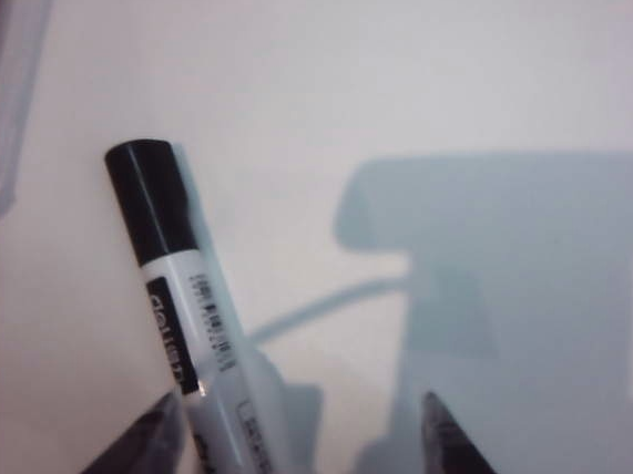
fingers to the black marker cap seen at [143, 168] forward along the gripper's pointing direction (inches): 2
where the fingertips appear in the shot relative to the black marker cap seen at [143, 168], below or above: below
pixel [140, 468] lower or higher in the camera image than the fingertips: lower
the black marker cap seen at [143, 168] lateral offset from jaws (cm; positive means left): 4
